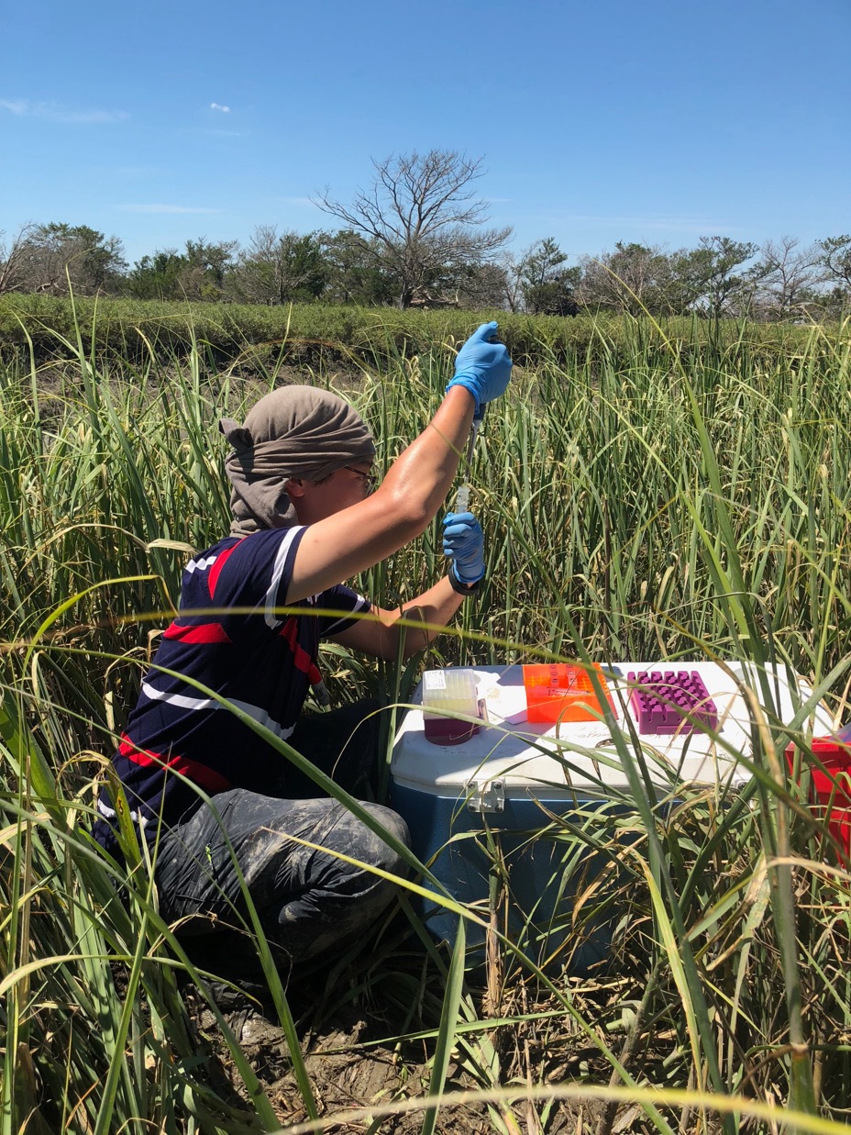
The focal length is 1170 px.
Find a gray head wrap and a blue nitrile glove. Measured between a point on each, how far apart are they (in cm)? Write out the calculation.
Gray head wrap: at (288, 451), depth ≈ 192.5 cm
Blue nitrile glove: at (482, 365), depth ≈ 201.5 cm
Offset across the image ≈ 36.0 cm
Depth offset = 201.5 - 192.5 = 9.0 cm
Straight-line distance = √(offset across the image² + depth offset²) = √(36.0² + 9.0²) = 37.1 cm
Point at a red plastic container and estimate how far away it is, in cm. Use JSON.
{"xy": [562, 693], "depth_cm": 189.9}
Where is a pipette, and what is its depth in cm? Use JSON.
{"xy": [468, 463], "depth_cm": 210.1}
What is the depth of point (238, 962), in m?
1.841
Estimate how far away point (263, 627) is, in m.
1.837
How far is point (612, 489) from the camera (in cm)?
247.4
